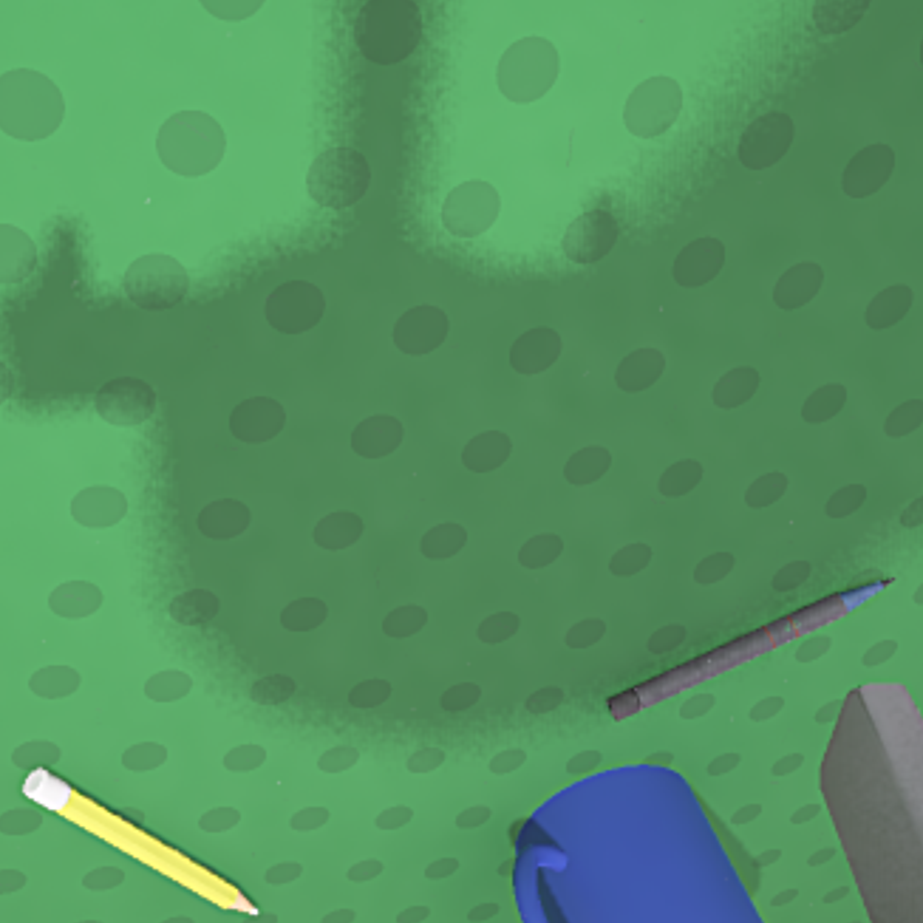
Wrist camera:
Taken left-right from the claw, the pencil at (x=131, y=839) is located nine centimetres left.
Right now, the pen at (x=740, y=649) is forty-two centimetres from the gripper tips.
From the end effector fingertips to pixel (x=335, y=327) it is twenty-five centimetres.
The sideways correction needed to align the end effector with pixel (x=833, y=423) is eighteen centimetres right.
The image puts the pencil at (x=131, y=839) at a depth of forty-six centimetres.
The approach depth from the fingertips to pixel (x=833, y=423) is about twenty-eight centimetres.
